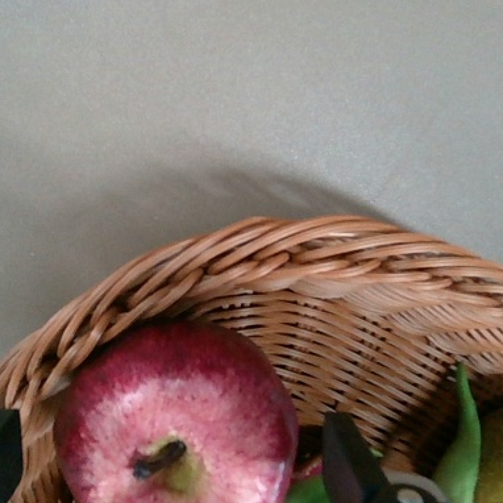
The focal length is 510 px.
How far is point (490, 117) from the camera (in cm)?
21.2
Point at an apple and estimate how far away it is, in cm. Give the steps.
Position in the image: (175, 427)
Endpoints: (54, 439), (296, 439)
Span in pixels = 296 − 54 = 242 px
Real span ≈ 7.2 cm
Depth = focal length × real span ÷ span in pixels = 510 × 7.2 ÷ 242 = 15.2 cm
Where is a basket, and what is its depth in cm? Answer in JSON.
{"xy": [365, 308], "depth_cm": 21.4}
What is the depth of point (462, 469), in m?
0.206
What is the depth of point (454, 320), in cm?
19.1
